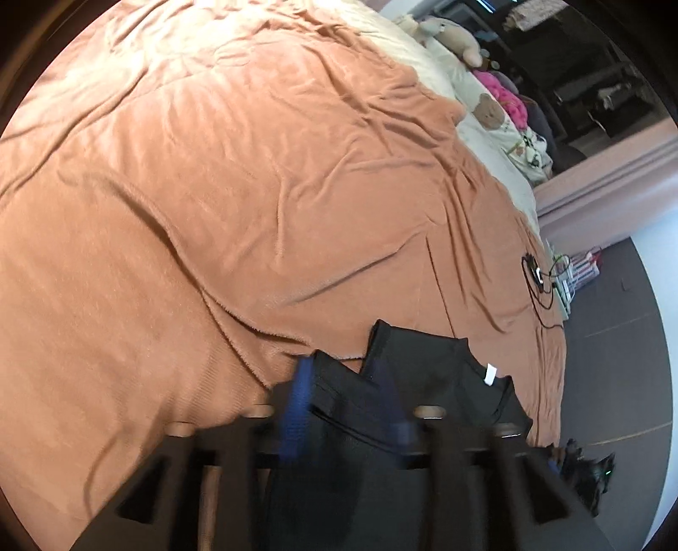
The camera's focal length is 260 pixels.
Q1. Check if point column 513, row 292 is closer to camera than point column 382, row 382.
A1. Nope

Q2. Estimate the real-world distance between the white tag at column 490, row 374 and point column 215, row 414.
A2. 34.1 centimetres

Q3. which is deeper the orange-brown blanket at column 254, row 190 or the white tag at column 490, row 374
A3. The white tag

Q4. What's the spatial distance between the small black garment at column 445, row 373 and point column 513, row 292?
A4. 30.9 centimetres

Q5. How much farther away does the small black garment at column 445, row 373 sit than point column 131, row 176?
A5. 12.2 centimetres

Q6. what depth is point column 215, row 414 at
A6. 13.1 centimetres

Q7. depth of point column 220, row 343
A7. 14.7 centimetres

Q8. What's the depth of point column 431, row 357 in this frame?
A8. 24.8 centimetres

